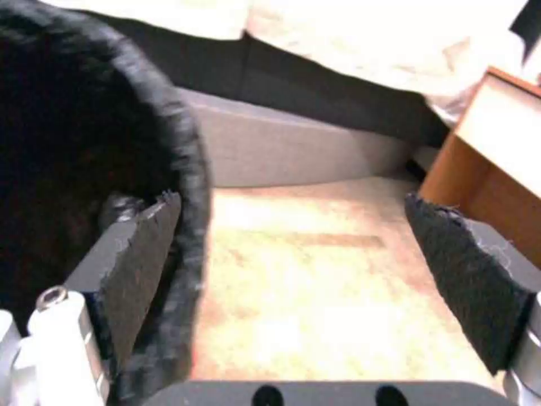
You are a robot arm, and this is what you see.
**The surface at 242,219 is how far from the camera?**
719 millimeters

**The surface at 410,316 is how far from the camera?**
691 millimeters

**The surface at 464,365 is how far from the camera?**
637 millimeters

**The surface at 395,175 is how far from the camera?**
1242 millimeters

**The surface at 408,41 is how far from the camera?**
691 millimeters

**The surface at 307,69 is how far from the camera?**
714 millimeters

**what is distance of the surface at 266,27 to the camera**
585 millimeters

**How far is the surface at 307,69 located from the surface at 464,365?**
654 millimeters

